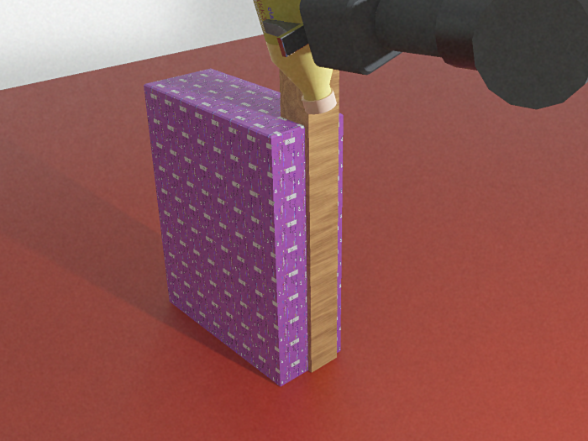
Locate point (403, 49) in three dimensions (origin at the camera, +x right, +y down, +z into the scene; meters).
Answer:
(0.079, -0.124, 0.515)

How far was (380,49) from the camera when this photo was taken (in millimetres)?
532

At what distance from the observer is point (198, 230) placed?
6.666ft

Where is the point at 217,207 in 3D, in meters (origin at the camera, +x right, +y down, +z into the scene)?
(-0.204, -0.034, 1.912)

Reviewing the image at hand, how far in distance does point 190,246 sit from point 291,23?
5.189 ft

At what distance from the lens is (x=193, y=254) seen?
2.104 meters

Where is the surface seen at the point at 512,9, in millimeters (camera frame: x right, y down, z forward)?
(125, -121, 407)

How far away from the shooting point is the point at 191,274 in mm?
2157

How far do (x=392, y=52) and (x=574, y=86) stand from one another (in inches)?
6.71

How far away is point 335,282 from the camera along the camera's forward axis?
1.943 metres

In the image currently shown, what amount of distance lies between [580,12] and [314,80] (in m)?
0.281

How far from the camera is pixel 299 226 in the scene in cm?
179.0

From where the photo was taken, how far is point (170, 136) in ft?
6.491

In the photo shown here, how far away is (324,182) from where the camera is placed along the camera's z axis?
177.5cm

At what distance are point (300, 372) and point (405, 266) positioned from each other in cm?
67.8

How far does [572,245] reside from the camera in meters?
2.608
